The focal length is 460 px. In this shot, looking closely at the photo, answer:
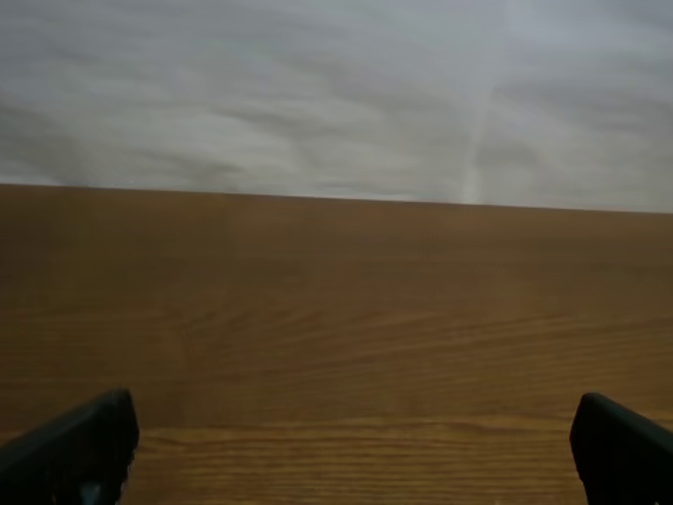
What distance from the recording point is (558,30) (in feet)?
1.81

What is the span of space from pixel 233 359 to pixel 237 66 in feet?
1.19

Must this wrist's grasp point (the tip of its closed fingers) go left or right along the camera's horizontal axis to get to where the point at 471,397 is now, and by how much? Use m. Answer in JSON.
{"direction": "right", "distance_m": 0.099}

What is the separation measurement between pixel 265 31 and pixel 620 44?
0.45m

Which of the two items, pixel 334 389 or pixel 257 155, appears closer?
pixel 334 389

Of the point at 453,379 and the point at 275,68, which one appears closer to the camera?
the point at 453,379

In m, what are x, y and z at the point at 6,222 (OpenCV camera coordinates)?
(-0.363, -0.033, 0.508)

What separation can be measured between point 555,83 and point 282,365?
50.8cm

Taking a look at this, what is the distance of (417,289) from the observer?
459 millimetres

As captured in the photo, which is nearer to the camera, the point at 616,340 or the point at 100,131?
the point at 616,340

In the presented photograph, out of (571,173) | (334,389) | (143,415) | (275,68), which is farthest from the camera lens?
(571,173)

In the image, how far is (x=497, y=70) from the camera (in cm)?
57.1

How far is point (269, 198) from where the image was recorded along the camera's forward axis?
0.62 metres

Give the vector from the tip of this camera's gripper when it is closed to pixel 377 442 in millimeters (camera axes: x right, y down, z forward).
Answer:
(24, 89, 200)

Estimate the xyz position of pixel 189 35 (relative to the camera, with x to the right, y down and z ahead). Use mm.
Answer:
(-168, -249, 526)

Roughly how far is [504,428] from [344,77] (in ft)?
1.43

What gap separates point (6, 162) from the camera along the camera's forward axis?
0.58m

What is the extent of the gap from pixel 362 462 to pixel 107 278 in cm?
29.5

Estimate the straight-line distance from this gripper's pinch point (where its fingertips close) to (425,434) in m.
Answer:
0.23

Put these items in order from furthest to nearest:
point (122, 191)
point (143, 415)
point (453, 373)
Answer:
point (122, 191) > point (453, 373) > point (143, 415)

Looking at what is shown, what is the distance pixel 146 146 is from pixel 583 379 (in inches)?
21.73

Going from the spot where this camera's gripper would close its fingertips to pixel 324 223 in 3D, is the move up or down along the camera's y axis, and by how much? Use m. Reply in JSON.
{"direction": "up", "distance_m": 0.072}

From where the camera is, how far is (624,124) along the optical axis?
62.0 cm

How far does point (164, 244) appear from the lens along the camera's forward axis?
0.49 m

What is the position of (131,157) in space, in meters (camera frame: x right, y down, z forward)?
(-0.264, -0.122, 0.592)

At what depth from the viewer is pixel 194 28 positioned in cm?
52.2

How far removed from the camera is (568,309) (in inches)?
17.74
